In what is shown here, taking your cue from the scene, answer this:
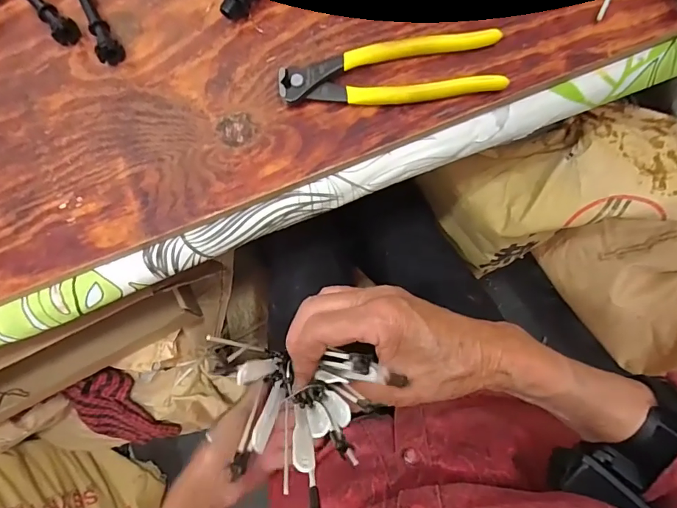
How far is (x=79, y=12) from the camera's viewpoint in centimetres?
38.2

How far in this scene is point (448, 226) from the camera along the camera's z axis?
0.63 metres

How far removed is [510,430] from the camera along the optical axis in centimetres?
37.8

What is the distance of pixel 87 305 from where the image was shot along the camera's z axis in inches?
14.88

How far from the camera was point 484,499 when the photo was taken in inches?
9.97

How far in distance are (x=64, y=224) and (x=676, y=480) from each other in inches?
17.95

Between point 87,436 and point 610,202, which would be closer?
point 610,202

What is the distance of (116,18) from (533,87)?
0.35 m

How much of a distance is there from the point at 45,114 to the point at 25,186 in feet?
0.21

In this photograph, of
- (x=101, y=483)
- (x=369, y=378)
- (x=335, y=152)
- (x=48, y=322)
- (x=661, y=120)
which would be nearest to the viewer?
(x=369, y=378)

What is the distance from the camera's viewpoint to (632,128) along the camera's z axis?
451mm

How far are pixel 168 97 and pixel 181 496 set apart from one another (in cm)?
34.7

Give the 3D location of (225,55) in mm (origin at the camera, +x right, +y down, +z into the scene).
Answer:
(-92, -162, 363)

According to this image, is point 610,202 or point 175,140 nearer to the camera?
point 175,140

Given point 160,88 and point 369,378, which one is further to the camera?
point 160,88

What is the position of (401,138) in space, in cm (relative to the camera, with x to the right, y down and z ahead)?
(4.8, -8.8, 33.8)

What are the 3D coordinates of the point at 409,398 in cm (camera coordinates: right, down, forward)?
(4.4, 9.0, 27.8)

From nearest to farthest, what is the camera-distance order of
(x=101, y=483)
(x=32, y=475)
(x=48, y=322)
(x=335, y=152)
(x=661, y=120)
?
(x=335, y=152)
(x=48, y=322)
(x=661, y=120)
(x=32, y=475)
(x=101, y=483)

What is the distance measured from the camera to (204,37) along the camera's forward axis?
14.46 inches

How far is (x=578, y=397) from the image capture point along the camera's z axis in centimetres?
27.6

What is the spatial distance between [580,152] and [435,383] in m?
0.32

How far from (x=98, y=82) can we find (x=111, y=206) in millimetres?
109

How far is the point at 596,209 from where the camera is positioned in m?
0.46
